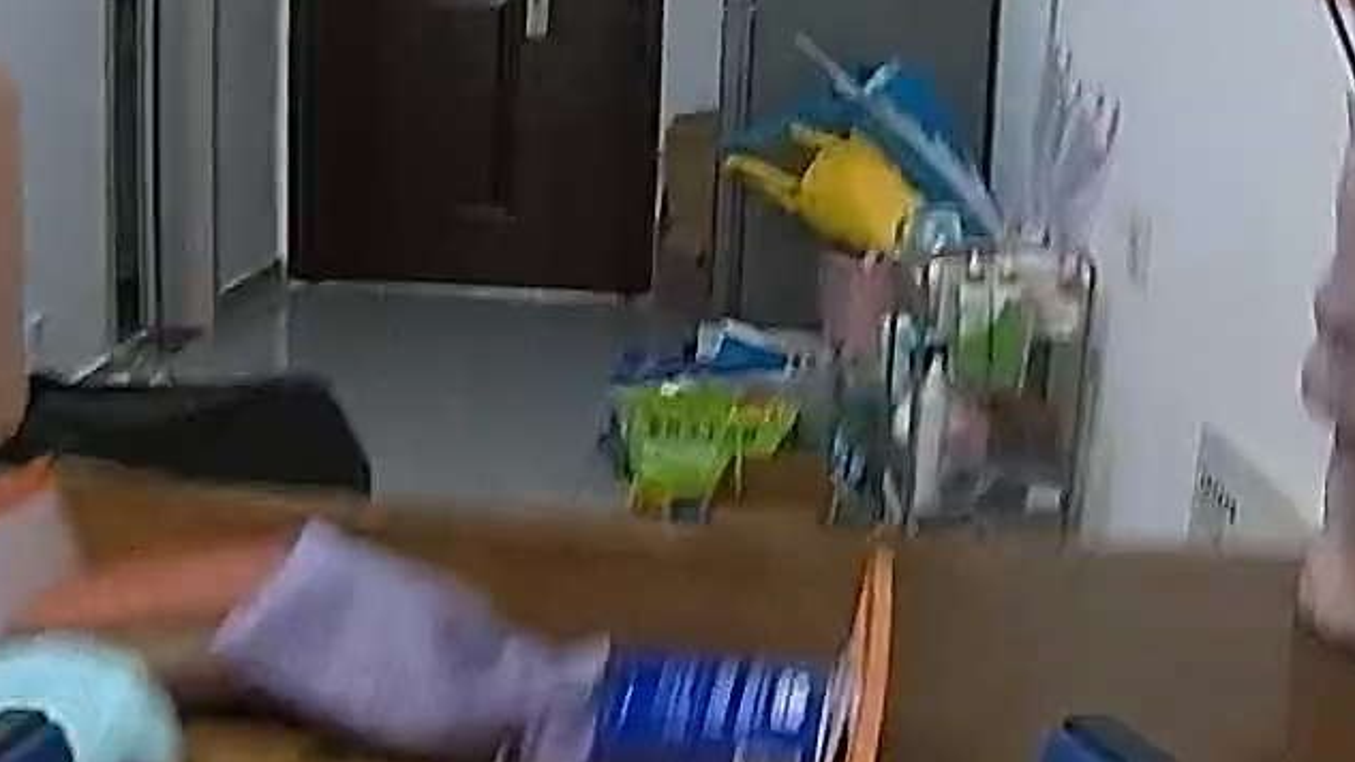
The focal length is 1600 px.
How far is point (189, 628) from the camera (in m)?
0.54
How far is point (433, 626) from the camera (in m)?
0.54
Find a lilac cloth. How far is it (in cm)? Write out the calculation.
Pixel: (373, 643)
Edge pixels: (253, 595), (590, 734)
Apparent size = sqrt((590 - 253)^2 + (734 - 595)^2) = 365 px
Actual size: about 12.3 cm
Depth = focal length * actual size / apparent size = 1600 * 12.3 / 365 = 53.9 cm
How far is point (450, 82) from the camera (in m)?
4.99
